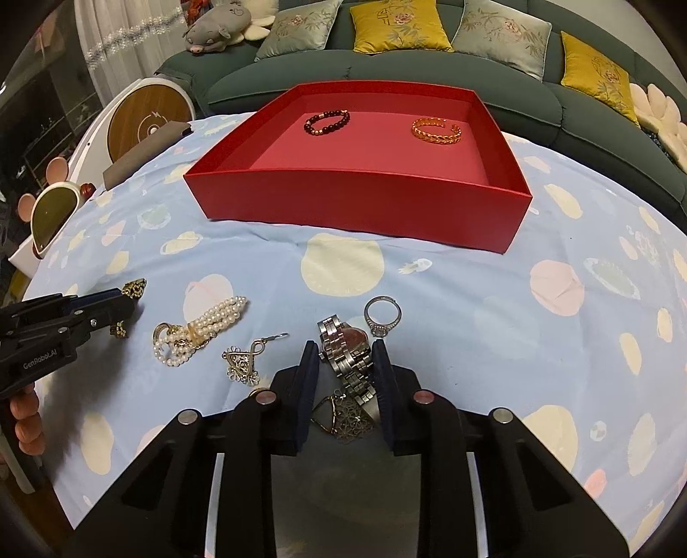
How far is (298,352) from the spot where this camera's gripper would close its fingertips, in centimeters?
2.5

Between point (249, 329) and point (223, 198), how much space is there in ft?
0.34

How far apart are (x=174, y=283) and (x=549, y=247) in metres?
0.28

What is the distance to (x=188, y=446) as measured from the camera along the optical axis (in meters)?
0.05

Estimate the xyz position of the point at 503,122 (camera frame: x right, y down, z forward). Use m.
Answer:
(0.478, -0.464, 0.581)

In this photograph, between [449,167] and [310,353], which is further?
[449,167]

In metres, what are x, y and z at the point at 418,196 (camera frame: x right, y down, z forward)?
(0.041, -0.045, 0.136)

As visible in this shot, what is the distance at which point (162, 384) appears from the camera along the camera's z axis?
0.13m

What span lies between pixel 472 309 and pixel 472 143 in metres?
0.21

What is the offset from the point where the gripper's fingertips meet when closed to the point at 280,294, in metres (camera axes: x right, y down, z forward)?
(-0.039, -0.027, 0.026)

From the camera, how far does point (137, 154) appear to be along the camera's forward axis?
35.9 centimetres

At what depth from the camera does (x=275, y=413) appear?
74 mm

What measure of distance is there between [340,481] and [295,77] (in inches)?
41.10

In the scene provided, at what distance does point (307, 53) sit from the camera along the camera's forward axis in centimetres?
83.7

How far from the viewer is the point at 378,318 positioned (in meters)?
0.14

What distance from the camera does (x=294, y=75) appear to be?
734mm

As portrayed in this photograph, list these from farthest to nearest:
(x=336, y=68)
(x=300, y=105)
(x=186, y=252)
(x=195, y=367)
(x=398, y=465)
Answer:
(x=336, y=68) → (x=300, y=105) → (x=186, y=252) → (x=195, y=367) → (x=398, y=465)

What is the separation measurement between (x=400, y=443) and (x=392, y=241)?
12.4 cm

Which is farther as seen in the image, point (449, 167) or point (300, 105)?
point (300, 105)

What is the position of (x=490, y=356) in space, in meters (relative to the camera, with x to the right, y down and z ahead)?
(0.076, 0.040, 0.118)

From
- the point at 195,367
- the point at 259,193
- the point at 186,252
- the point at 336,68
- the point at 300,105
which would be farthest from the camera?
the point at 336,68

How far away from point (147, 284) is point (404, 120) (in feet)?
1.08

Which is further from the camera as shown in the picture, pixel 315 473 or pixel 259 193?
pixel 259 193

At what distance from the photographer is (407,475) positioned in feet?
0.30

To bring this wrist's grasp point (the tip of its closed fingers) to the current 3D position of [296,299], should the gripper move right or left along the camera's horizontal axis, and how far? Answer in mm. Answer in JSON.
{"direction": "left", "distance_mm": 28}

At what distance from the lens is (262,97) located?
2.666 feet

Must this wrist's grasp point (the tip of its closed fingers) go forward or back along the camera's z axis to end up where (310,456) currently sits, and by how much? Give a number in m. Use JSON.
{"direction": "back", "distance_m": 0.028}
